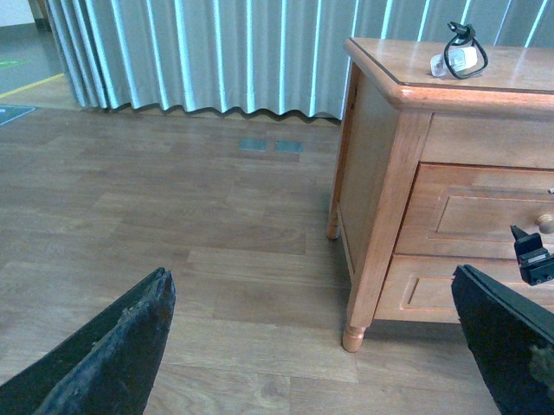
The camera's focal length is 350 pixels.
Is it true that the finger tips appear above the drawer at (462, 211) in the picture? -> No.
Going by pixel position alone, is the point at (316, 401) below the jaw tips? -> Yes.
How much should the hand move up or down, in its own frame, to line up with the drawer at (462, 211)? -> 168 mm down.
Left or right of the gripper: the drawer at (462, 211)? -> Right.
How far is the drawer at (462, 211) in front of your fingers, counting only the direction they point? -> 331 mm.
